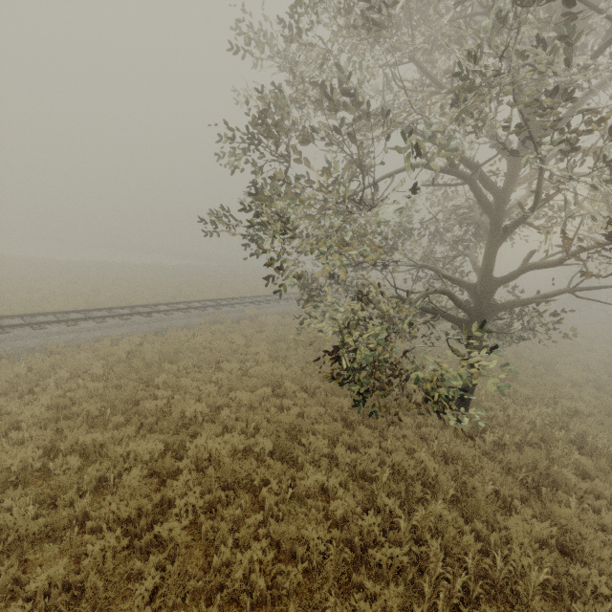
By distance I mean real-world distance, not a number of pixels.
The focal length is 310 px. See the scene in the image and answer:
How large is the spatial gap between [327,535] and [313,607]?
924 mm

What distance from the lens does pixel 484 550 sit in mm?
5527

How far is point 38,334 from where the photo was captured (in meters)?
12.0

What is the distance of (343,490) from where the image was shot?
6.12m

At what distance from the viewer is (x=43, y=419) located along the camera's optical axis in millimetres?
7414

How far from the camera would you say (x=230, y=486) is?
20.5ft

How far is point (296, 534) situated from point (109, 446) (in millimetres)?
4163

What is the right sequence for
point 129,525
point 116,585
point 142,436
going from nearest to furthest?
point 116,585, point 129,525, point 142,436

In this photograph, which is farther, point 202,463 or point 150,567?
point 202,463

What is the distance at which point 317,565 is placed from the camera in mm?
4863

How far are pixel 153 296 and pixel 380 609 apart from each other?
23.0 m

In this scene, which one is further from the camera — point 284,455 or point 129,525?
point 284,455

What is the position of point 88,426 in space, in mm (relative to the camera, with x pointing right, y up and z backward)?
(-5526, -3049, -7773)

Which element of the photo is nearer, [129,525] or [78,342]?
[129,525]

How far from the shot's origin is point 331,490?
637cm

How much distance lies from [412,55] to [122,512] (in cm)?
1198

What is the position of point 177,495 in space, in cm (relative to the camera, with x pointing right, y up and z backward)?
(-238, -351, -566)

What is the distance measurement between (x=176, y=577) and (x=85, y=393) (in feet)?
21.3

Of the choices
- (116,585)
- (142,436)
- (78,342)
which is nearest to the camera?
(116,585)

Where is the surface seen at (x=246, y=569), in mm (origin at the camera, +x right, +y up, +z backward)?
(-878, -3871, -4496)

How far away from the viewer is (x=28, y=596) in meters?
4.04

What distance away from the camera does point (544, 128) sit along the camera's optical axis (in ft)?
15.2
